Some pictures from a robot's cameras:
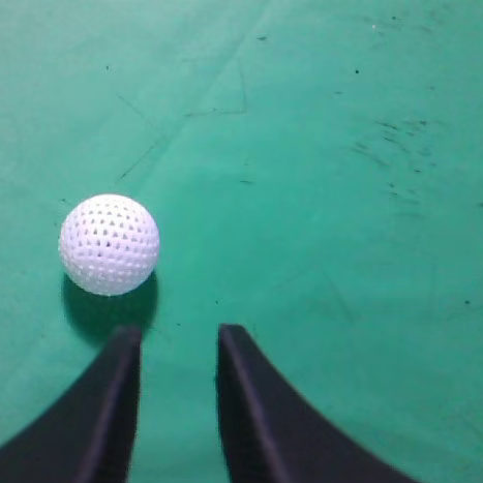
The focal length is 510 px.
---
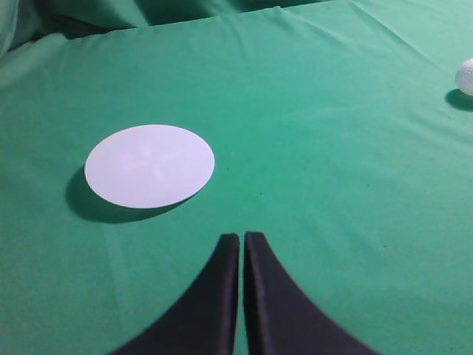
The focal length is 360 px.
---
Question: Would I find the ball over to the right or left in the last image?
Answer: Right

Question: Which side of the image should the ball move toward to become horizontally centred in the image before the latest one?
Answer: Right

